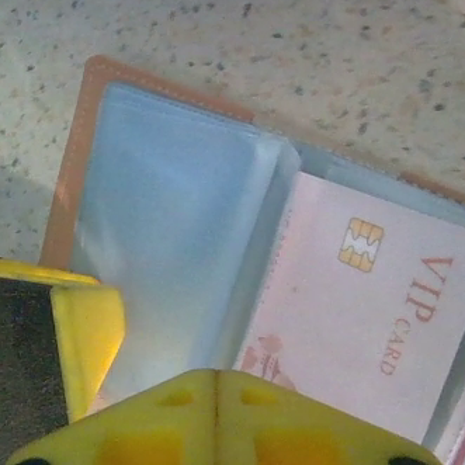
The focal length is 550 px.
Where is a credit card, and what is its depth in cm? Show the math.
Position in the image: (377, 302)
Edges: (267, 274), (459, 341)
Apparent span = sqrt((459 - 267)**2 + (341 - 274)**2) = 203 px
Actual span ~ 5.1 cm
Depth = focal length * actual span / apparent span = 550 * 5.1 / 203 = 13.8 cm
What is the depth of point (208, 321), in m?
0.163
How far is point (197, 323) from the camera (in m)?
0.165
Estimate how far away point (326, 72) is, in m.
0.149
